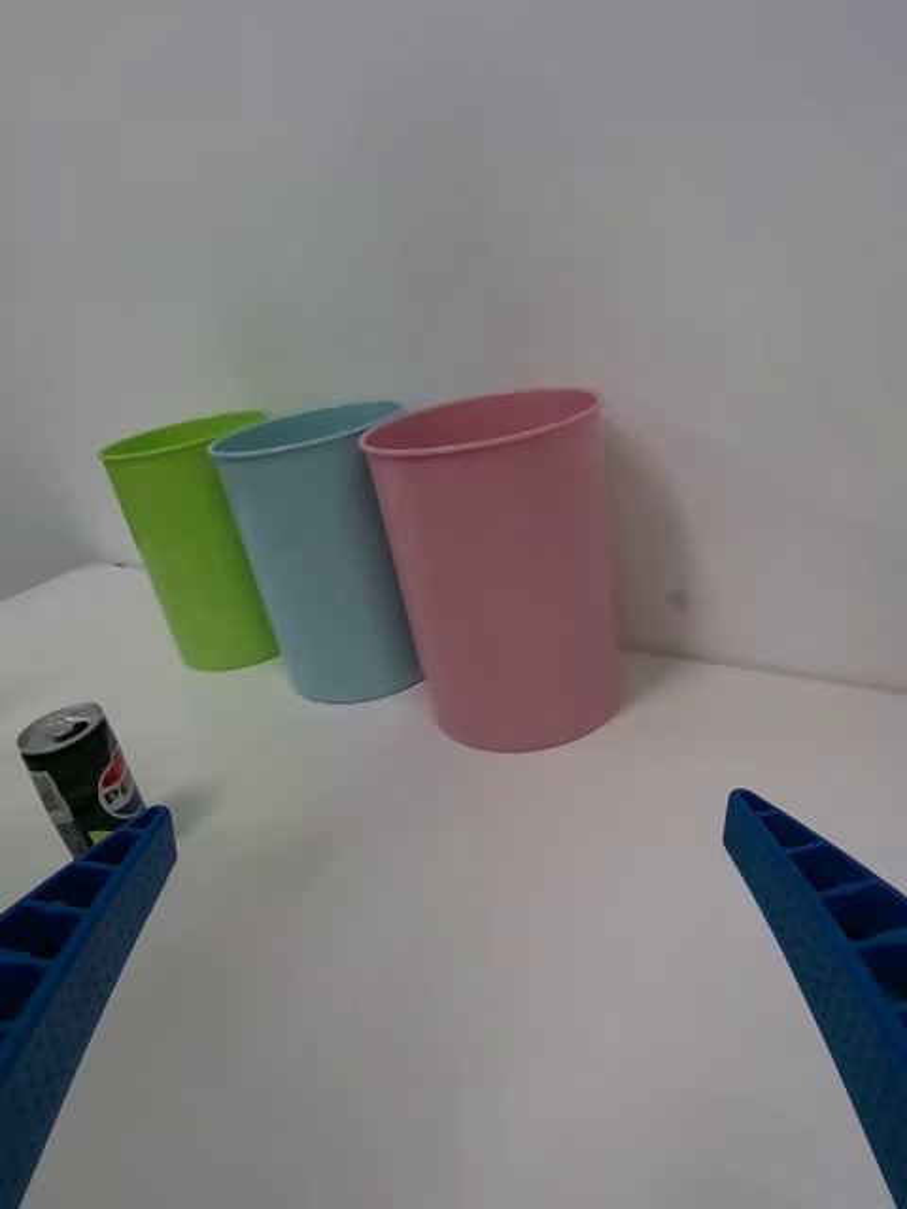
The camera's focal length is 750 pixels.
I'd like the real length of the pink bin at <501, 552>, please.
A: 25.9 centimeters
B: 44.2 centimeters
A

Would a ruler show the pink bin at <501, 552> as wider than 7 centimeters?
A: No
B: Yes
B

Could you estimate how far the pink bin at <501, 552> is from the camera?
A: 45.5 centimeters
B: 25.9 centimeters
A

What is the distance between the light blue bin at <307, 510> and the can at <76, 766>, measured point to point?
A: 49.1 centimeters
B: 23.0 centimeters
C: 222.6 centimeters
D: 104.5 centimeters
B

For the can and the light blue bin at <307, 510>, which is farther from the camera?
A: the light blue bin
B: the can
A

